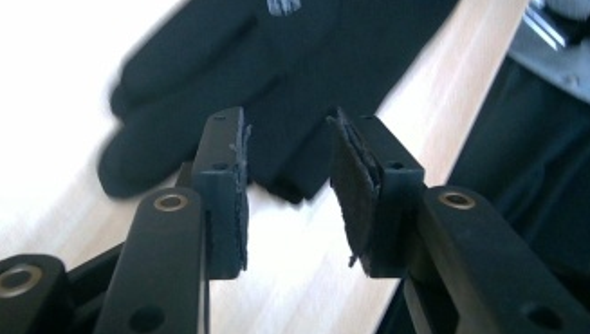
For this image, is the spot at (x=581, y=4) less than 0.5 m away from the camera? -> no
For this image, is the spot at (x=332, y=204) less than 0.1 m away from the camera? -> no
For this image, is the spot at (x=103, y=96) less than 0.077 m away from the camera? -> no
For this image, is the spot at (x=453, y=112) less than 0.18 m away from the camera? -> no
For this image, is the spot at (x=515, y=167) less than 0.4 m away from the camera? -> yes
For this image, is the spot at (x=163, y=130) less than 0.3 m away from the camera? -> yes
